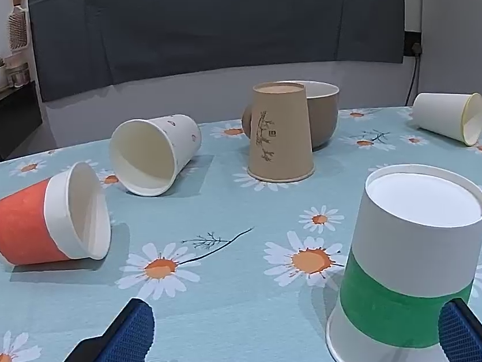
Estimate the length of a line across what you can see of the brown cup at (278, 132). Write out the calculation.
Actual span ≈ 5.8 cm
Edge pixels: (250, 132), (310, 132)
Span in the image = 310 - 250 = 60 px
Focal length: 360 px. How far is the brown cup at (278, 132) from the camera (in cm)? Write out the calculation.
Depth = focal length × actual span / span in the image = 360 × 5.8 / 60 = 34.8 cm
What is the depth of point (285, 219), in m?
0.286
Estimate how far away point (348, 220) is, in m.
0.284
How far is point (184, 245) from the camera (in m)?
0.255
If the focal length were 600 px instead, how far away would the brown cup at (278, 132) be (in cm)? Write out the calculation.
Depth = focal length × actual span / span in the image = 600 × 5.8 / 60 = 58.0 cm
